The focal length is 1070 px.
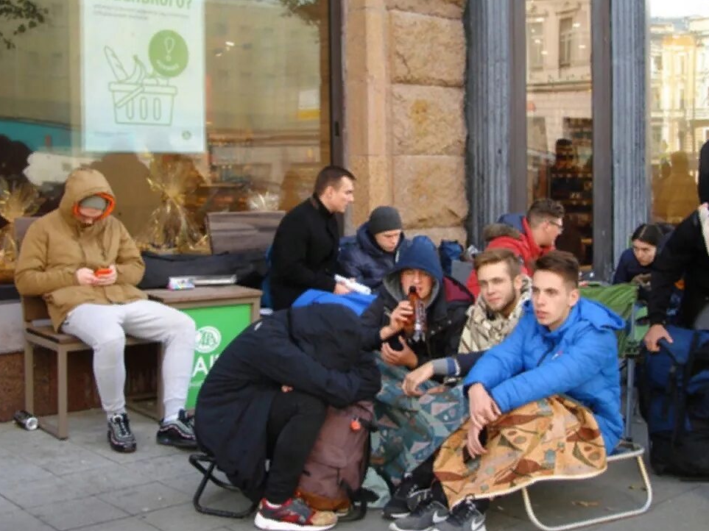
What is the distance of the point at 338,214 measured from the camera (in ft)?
27.7

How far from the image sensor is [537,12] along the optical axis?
914cm

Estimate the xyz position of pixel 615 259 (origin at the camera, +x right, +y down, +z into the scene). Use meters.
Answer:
(2.27, -0.06, 9.35)

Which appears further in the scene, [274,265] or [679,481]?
[274,265]

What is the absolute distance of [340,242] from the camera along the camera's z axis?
7.55m

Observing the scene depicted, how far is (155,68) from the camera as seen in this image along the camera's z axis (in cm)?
767

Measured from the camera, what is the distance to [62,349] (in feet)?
20.1

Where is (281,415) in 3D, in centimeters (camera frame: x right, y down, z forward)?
(-32, 66, 470)

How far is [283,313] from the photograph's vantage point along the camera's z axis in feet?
16.0

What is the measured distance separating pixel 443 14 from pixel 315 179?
172 centimetres

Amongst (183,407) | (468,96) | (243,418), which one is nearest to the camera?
(243,418)

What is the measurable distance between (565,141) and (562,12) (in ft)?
3.62

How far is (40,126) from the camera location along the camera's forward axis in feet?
23.6

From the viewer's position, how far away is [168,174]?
778 cm

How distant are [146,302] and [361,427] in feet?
7.01

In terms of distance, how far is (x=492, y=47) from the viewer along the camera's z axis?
8.78m

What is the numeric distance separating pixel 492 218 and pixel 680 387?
139 inches

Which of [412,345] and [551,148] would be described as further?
[551,148]

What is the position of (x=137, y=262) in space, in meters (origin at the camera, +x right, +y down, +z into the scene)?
(-1.37, -0.02, 6.69)

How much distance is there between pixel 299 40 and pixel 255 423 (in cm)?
457

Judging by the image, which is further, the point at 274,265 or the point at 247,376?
the point at 274,265

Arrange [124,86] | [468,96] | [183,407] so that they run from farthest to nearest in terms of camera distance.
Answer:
[468,96], [124,86], [183,407]

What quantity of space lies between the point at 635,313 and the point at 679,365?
1213 millimetres
